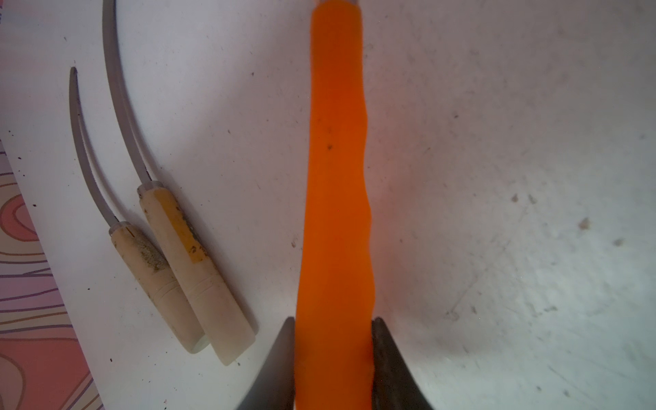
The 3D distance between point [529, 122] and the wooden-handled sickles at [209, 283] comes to 0.18 meters.
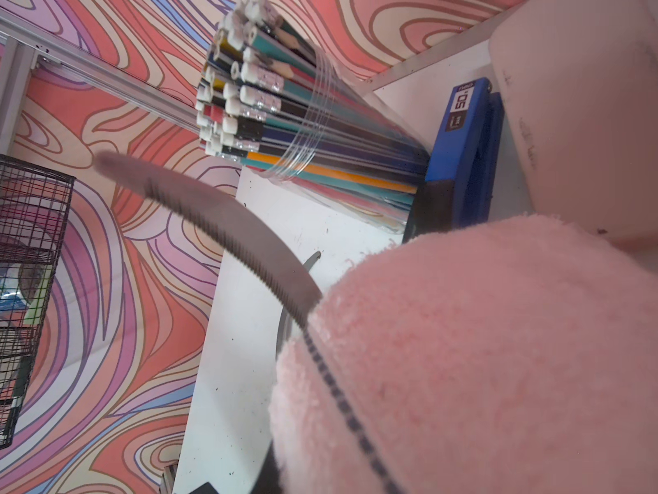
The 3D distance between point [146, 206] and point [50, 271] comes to 0.22 meters.
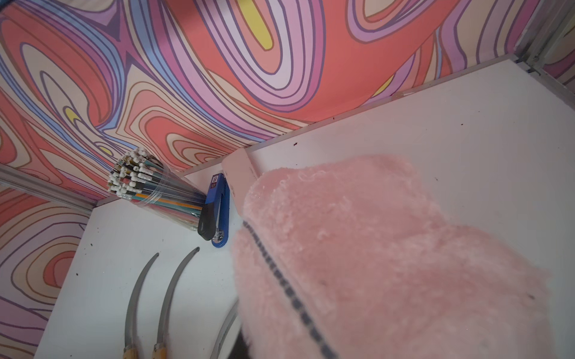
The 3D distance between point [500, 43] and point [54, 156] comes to 1.04 meters.
